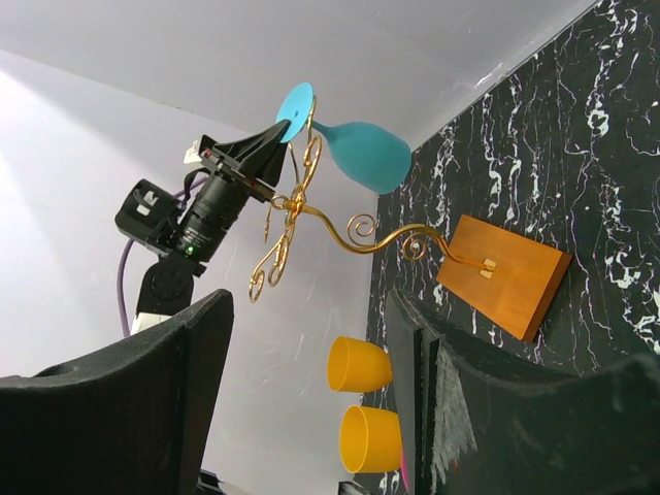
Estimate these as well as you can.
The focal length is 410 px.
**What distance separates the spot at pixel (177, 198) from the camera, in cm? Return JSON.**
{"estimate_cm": 49.3}

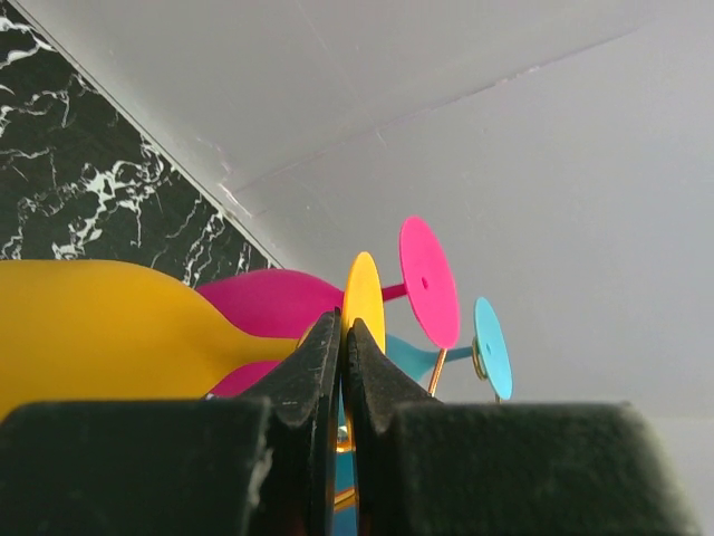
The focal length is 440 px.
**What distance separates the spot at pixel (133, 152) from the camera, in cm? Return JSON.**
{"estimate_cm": 49.1}

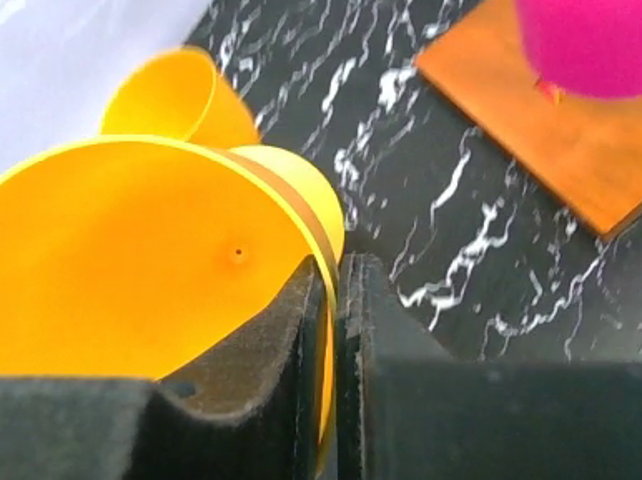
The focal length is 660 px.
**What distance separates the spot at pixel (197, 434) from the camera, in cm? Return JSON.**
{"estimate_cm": 4.6}

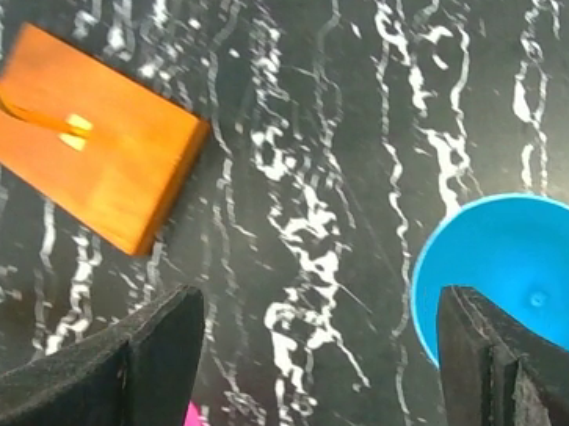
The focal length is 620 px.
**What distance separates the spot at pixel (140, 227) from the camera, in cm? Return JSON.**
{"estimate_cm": 48.9}

